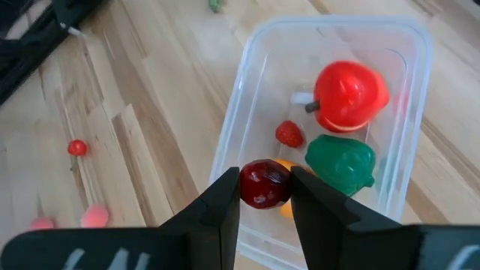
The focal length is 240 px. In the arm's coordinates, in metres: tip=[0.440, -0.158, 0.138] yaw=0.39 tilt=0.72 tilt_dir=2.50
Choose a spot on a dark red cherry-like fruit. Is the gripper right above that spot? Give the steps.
Dark red cherry-like fruit: pixel (264, 184)
Going straight down, the gripper lands at: (268, 177)
Gap right in the picture ~ 0.003 m
Gap up in the picture ~ -0.004 m
Picture right, in the arm's axes = (cos(yaw), sin(yaw)) = (cos(0.39), sin(0.39)) = (0.925, 0.380)
Picture up, in the arm's axes = (-sin(yaw), cos(yaw)) = (-0.380, 0.925)
Move = gap right * picture right + gap up * picture up = 0.003 * (0.925, 0.380) + (-0.004) * (-0.380, 0.925) = (0.004, -0.003) m
Goal = tip + move = (0.440, -0.158) + (0.004, -0.003) = (0.444, -0.161) m
Length of the move = sqrt(0.004**2 + (-0.003)**2) = 0.005 m
Lined up (within 0.02 m)? 0.005 < 0.02, so yes
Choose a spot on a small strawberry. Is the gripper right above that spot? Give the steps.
Small strawberry: pixel (289, 134)
Going straight down, the gripper lands at: (268, 177)
Gap right in the picture ~ -0.019 m (measured in the arm's xy plane; from this camera angle, the point appears right of the landing spot)
Gap up in the picture ~ 0.048 m
Picture right, in the arm's axes = (cos(yaw), sin(yaw)) = (cos(0.39), sin(0.39)) = (0.925, 0.380)
Picture up, in the arm's axes = (-sin(yaw), cos(yaw)) = (-0.380, 0.925)
Move = gap right * picture right + gap up * picture up = -0.019 * (0.925, 0.380) + 0.048 * (-0.380, 0.925) = (-0.036, 0.037) m
Goal = tip + move = (0.440, -0.158) + (-0.036, 0.037) = (0.404, -0.121) m
Length of the move = sqrt((-0.036)**2 + 0.037**2) = 0.052 m
Lined up (within 0.02 m)? 0.052 >= 0.02, so no
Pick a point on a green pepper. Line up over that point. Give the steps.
Green pepper: pixel (339, 163)
Going straight down, the gripper lands at: (268, 177)
Gap right in the picture ~ 0.025 m
Gap up in the picture ~ 0.016 m
Picture right, in the arm's axes = (cos(yaw), sin(yaw)) = (cos(0.39), sin(0.39)) = (0.925, 0.380)
Picture up, in the arm's axes = (-sin(yaw), cos(yaw)) = (-0.380, 0.925)
Move = gap right * picture right + gap up * picture up = 0.025 * (0.925, 0.380) + 0.016 * (-0.380, 0.925) = (0.017, 0.024) m
Goal = tip + move = (0.440, -0.158) + (0.017, 0.024) = (0.457, -0.134) m
Length of the move = sqrt(0.017**2 + 0.024**2) = 0.029 m
Lined up to begin with (within 0.02 m)? 0.029 >= 0.02, so no
